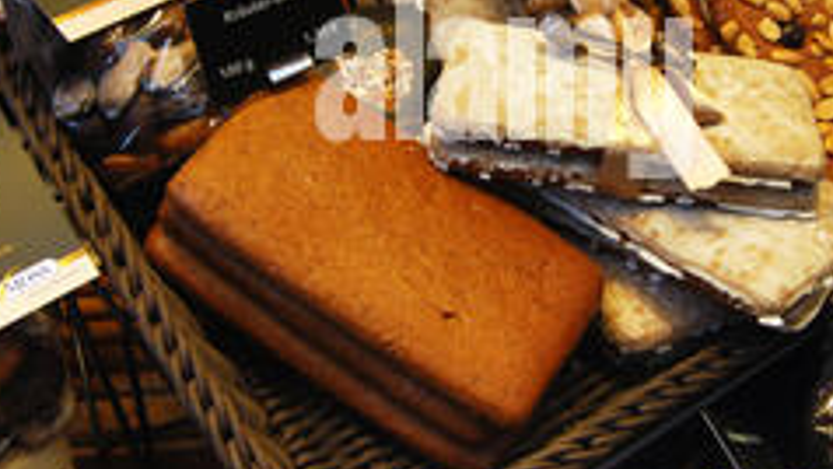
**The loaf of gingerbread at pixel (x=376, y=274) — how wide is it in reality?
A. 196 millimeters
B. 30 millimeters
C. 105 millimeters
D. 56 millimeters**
C. 105 millimeters

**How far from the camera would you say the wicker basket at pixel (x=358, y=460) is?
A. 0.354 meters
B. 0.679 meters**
B. 0.679 meters

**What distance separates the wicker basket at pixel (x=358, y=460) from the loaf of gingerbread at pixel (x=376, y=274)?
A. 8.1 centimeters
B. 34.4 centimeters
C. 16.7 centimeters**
A. 8.1 centimeters

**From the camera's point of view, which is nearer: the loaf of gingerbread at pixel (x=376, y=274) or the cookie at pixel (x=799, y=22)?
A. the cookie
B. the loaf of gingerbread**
B. the loaf of gingerbread

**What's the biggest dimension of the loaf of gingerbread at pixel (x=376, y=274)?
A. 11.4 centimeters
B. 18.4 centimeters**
B. 18.4 centimeters

